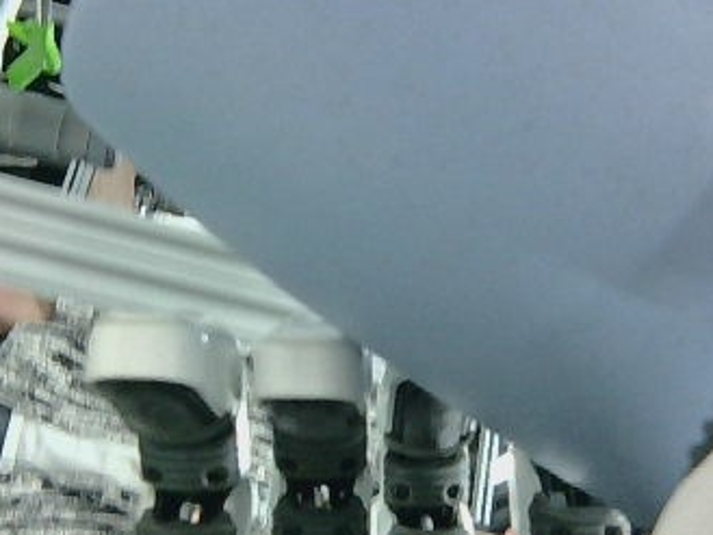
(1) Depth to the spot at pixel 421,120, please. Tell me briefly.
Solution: That's 4.6 inches.
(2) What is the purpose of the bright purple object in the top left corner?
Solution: The object in the top left corner is bright green rather than purple, and its purpose is not clear.
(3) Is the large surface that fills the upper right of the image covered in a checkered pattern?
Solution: No, the surface is a plain blue-grey.
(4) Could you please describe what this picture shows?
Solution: A smooth, plain blue-grey surface fills much of the view, with a pale metal beam, black and white mechanical parts, and a cluttered background visible beside and below it.
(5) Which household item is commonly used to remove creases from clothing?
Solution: An iron
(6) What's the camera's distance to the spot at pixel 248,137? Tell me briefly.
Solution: That's 5.1 inches.
